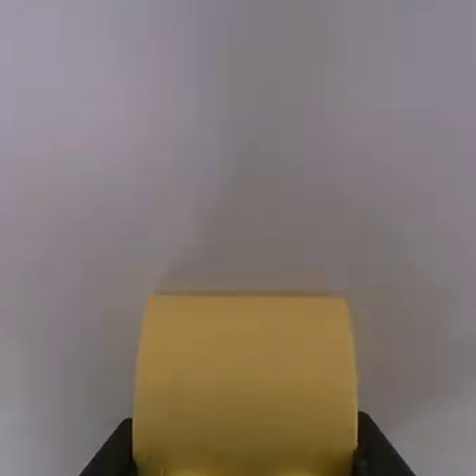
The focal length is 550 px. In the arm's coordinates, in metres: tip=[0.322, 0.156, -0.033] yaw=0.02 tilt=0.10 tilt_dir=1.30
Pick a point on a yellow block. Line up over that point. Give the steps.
Yellow block: pixel (248, 372)
Going straight down, the gripper lands at: (242, 447)
Gap right in the picture ≈ 0.001 m
Gap up in the picture ≈ 0.022 m
Picture right, in the arm's axes = (cos(yaw), sin(yaw)) = (cos(0.02), sin(0.02)) = (1.000, 0.020)
Picture up, in the arm's axes = (-sin(yaw), cos(yaw)) = (-0.020, 1.000)
Move = gap right × picture right + gap up × picture up = 0.001 × (1.000, 0.020) + 0.022 × (-0.020, 1.000) = (0.001, 0.022) m
New position = tip + move = (0.322, 0.156) + (0.001, 0.022) = (0.323, 0.178) m
Distance to move = √(0.001² + 0.022²) = 0.022 m
Lined up already (within 0.02 m)? 0.022 ≥ 0.02, so no
